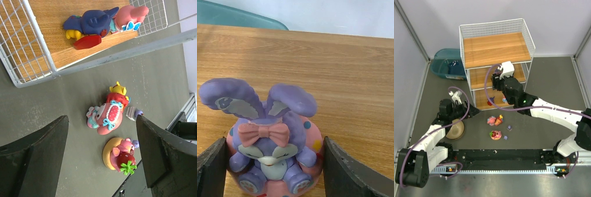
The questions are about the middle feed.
Straight-line range from the fingertips to the bunny at [265, 138]: 3.5 cm.
